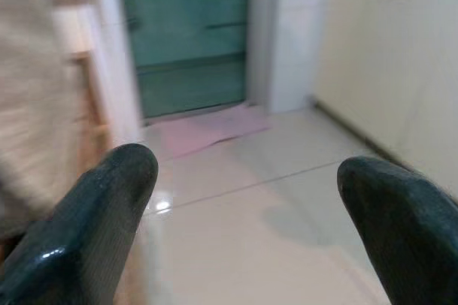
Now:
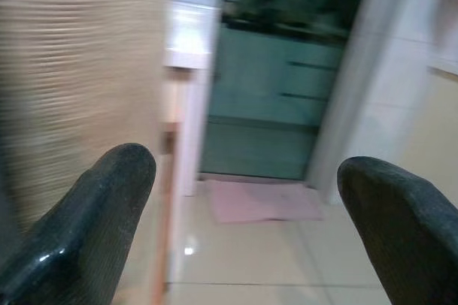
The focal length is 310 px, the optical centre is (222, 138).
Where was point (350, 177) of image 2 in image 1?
on the gripper
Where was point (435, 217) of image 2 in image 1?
on the gripper
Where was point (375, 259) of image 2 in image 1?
on the gripper
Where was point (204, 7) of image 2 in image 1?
out of view
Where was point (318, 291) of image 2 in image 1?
[273, 185]
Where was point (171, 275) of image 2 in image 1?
hidden
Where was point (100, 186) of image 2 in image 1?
on the gripper
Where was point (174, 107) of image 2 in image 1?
[83, 39]
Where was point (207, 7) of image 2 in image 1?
out of view
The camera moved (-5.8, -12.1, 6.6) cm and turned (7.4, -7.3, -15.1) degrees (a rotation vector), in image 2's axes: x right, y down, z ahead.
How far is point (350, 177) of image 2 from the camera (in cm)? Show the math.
In image 1: it moves with the camera, so can't triangulate
Depth: about 9.5 cm
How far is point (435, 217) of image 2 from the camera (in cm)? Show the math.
In image 1: it moves with the camera, so can't triangulate
Depth: about 6.3 cm
